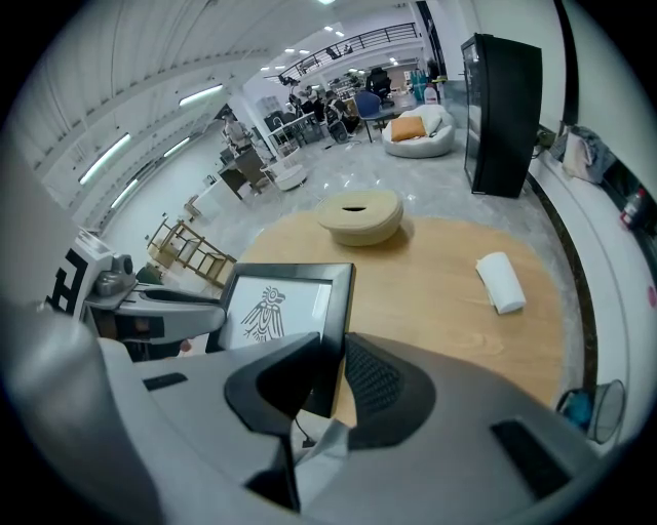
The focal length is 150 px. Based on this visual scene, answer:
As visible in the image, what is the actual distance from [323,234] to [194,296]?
15.20 inches

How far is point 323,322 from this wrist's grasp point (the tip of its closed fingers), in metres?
0.008

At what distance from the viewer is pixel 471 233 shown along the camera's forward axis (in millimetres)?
297

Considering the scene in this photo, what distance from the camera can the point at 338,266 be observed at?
0.399 feet

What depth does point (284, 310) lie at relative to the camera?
12.5 centimetres

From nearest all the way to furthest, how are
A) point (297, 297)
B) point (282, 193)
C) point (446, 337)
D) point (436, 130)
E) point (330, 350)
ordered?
1. point (330, 350)
2. point (297, 297)
3. point (446, 337)
4. point (436, 130)
5. point (282, 193)

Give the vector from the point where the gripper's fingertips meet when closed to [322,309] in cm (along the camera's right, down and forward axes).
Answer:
(-0.1, -1.5, 0.9)

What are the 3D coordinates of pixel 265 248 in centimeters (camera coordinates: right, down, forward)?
(-26.3, -4.5, 57.0)

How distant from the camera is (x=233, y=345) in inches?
5.04

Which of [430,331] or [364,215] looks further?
[364,215]

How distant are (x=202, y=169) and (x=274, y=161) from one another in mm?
5031

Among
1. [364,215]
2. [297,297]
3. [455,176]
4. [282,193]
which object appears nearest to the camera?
[297,297]

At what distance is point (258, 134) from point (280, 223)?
5.52 meters

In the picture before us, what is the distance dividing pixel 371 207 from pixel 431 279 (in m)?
0.21

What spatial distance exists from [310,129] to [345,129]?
1.76m

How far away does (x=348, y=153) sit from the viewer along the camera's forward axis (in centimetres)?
211.1

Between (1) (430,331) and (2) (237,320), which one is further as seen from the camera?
(1) (430,331)

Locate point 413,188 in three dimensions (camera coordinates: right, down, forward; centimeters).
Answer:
(66.5, -60.1, 114.0)

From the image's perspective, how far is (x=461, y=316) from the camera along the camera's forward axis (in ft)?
0.73

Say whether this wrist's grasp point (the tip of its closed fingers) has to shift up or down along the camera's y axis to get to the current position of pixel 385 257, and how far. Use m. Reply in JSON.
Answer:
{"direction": "up", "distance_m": 0.058}

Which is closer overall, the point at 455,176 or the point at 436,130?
the point at 455,176

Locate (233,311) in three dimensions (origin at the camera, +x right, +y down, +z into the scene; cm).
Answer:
(-10.7, 5.5, 14.6)

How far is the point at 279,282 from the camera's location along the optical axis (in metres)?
0.14

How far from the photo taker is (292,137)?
3823 millimetres

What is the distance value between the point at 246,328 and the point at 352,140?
326.9cm

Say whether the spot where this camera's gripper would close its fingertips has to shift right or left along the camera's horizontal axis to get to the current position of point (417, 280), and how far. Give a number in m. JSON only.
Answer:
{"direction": "right", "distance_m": 0.180}

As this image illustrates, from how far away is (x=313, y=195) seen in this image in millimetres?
1684
